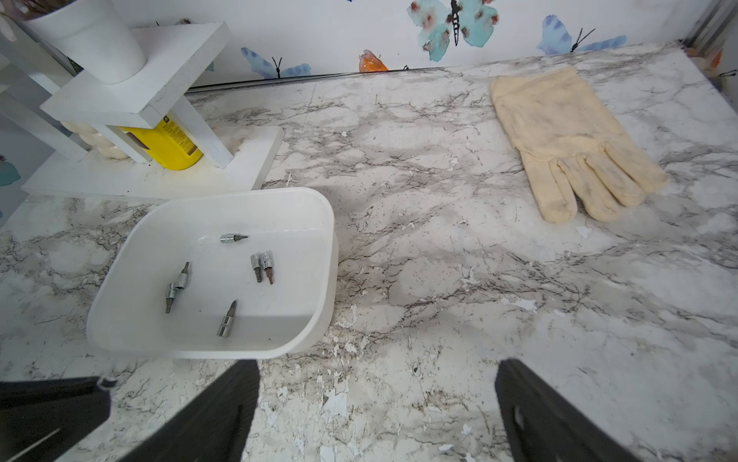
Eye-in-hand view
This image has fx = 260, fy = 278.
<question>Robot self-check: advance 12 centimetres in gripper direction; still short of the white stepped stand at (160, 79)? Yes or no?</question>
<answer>Yes.</answer>
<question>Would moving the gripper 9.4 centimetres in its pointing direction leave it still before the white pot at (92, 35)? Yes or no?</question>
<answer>Yes.</answer>
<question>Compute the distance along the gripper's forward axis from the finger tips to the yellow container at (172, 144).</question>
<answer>~31.2 centimetres.</answer>
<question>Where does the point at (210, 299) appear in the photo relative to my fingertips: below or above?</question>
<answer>Above.</answer>
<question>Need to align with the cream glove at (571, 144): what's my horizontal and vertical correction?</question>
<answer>24.7 centimetres right, 3.2 centimetres up.</answer>
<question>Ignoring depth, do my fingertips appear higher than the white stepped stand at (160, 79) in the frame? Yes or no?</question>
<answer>No.</answer>
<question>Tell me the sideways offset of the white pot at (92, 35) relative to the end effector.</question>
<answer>25.0 centimetres left.</answer>
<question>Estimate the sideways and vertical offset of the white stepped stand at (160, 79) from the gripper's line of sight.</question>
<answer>20.8 centimetres left, 9.7 centimetres up.</answer>
